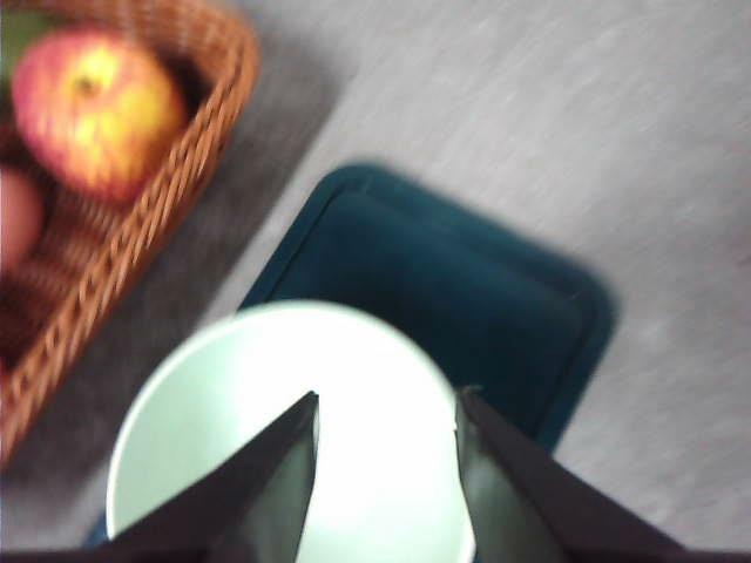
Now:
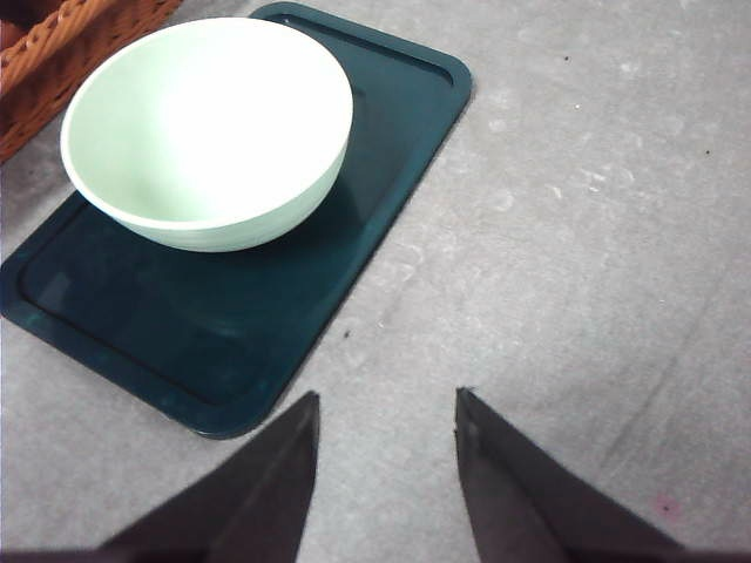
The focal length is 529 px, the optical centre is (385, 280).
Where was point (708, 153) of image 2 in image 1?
out of view
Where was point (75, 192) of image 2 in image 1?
hidden
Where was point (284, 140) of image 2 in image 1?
[366, 431]
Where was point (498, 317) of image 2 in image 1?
out of view
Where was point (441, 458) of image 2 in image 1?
out of view
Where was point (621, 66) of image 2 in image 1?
out of view
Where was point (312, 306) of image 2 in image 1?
out of view
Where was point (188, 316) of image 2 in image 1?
out of view
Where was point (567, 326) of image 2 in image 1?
out of view
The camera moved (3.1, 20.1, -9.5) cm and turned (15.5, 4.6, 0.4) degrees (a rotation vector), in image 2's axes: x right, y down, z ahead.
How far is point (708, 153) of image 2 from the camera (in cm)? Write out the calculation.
Match in image 1: out of view, so can't triangulate
Estimated depth ~ 31.2 cm
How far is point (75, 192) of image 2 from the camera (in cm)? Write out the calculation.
Match in image 1: hidden, so can't triangulate
Estimated depth ~ 29.6 cm
